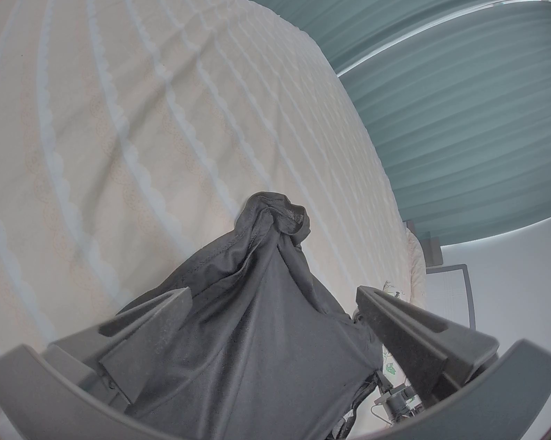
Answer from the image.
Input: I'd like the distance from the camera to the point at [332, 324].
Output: 0.318 m
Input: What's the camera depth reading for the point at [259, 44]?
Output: 0.339 m
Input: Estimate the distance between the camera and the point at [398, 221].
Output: 0.998 m
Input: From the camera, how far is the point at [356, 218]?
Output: 0.498 m
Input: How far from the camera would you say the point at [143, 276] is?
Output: 0.137 m
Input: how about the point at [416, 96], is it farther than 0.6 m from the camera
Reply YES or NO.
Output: YES
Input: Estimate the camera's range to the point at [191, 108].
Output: 0.195 m
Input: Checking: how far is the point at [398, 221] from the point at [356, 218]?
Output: 0.728 m
